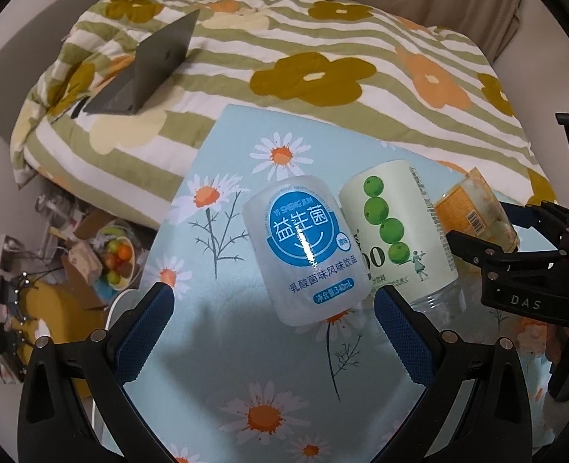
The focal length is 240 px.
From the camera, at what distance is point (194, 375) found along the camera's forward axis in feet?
0.478

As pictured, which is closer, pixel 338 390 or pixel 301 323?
pixel 301 323

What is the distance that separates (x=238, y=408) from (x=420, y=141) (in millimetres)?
520

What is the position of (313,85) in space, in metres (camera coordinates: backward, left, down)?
(-0.467, -0.070, -0.330)

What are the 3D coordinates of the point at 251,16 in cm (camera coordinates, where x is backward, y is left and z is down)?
(-57.2, 10.8, -75.4)

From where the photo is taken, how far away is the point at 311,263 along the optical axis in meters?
0.115

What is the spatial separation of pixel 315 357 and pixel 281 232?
10.1cm

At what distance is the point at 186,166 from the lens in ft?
1.461

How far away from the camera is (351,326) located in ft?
0.531

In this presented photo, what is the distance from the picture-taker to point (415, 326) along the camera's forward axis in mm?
77

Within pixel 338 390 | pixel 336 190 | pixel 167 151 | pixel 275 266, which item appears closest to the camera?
pixel 275 266

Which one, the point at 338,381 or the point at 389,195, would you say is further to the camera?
the point at 338,381

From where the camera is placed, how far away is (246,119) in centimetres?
21.4

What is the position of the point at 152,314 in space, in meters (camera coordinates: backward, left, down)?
(-0.085, 0.055, 0.036)

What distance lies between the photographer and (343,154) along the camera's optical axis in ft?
0.670

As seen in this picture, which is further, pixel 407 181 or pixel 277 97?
pixel 277 97

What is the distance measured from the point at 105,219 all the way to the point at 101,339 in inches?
34.17

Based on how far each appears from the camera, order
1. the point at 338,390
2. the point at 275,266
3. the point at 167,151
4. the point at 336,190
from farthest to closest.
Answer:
1. the point at 167,151
2. the point at 336,190
3. the point at 338,390
4. the point at 275,266

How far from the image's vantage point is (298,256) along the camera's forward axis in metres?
0.117

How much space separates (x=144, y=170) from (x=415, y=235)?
528 mm

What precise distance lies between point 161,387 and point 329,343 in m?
0.135

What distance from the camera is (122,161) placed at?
0.447 metres

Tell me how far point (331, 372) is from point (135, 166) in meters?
0.539
